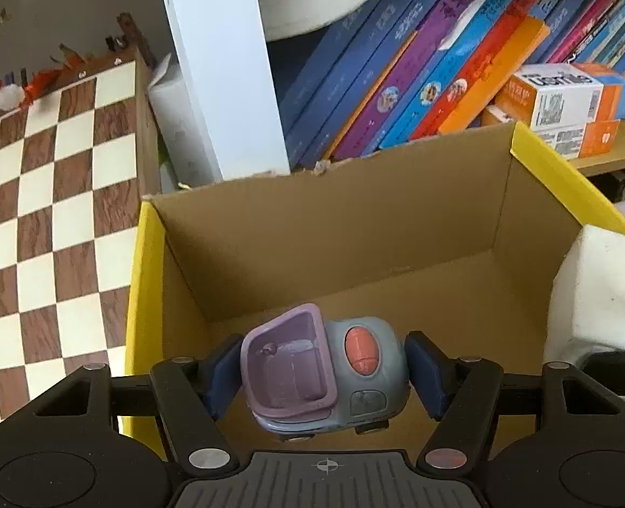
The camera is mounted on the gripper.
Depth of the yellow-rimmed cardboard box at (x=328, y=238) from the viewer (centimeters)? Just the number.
25.3
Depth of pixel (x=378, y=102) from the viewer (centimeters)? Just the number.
30.2
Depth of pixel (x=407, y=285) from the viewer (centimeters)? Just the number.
29.1
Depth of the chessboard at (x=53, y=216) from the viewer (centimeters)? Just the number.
20.6
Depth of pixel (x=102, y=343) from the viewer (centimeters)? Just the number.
18.7
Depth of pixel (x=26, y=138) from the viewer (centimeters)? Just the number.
22.1
